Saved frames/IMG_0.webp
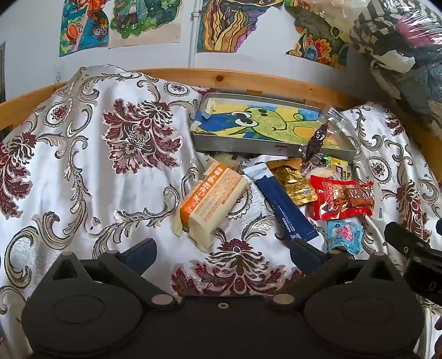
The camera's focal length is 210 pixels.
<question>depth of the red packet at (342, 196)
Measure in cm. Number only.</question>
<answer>31.5</answer>
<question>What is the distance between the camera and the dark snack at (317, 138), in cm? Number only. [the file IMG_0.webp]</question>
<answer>35.0</answer>
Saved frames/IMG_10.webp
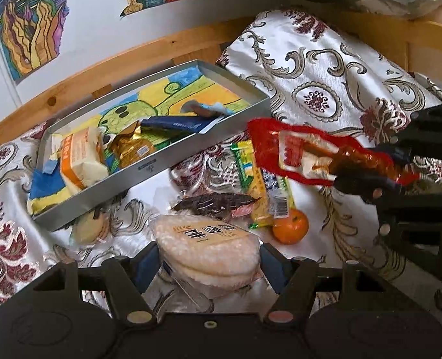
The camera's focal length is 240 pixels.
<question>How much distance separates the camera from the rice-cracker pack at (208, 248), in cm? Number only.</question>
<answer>12.8</answer>
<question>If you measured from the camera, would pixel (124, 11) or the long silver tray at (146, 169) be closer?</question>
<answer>long silver tray at (146, 169)</answer>
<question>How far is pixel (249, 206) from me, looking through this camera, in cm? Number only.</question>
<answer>24.3</answer>
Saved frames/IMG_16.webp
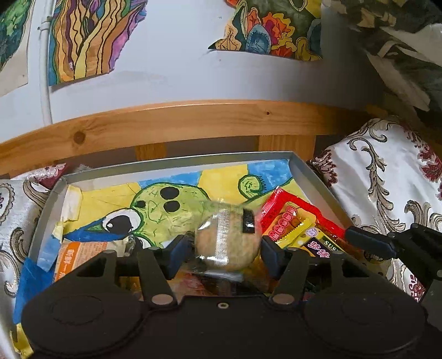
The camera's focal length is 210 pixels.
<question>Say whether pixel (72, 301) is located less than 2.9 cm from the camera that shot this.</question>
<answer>no</answer>
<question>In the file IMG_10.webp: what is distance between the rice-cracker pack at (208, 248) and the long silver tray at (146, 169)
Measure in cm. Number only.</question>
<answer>17.3</answer>
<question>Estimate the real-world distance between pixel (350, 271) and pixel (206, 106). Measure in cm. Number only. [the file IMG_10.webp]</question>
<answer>24.5</answer>
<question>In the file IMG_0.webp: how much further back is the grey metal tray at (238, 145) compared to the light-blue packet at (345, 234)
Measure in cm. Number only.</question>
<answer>11.1</answer>
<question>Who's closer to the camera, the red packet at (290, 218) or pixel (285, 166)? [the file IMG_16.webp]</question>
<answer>red packet at (290, 218)</answer>
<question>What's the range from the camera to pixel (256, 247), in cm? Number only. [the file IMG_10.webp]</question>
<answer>13.5</answer>
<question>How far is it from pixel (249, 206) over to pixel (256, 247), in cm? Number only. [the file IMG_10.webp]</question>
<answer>10.9</answer>
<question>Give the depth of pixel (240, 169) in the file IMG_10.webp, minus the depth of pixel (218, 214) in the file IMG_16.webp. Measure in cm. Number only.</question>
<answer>14.2</answer>
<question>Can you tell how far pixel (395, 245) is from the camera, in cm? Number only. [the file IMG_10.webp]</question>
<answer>10.2</answer>
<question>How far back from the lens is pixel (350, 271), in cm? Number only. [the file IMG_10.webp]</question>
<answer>7.8</answer>
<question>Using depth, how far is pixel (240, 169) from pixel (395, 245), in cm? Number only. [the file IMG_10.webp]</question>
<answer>19.8</answer>
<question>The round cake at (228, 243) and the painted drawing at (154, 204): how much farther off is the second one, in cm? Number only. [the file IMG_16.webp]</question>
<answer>11.7</answer>
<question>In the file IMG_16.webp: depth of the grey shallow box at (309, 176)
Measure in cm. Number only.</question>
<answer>26.5</answer>
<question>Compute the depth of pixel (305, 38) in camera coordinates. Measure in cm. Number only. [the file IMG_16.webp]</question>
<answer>30.6</answer>
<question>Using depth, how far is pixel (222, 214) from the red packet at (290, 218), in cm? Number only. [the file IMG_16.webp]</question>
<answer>11.4</answer>
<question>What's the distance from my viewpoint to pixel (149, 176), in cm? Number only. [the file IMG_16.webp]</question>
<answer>27.1</answer>
